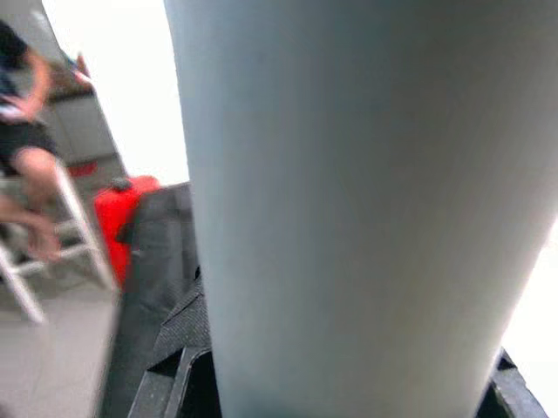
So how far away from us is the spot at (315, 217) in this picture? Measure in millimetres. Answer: 43 millimetres
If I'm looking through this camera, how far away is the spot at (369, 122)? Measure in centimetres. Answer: 3.8 centimetres
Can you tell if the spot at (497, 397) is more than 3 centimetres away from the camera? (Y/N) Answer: Y
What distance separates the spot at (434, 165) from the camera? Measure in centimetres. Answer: 3.9 centimetres
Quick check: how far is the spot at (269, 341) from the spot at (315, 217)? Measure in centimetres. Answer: 2.3 centimetres
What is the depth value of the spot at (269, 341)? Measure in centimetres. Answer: 5.3 centimetres
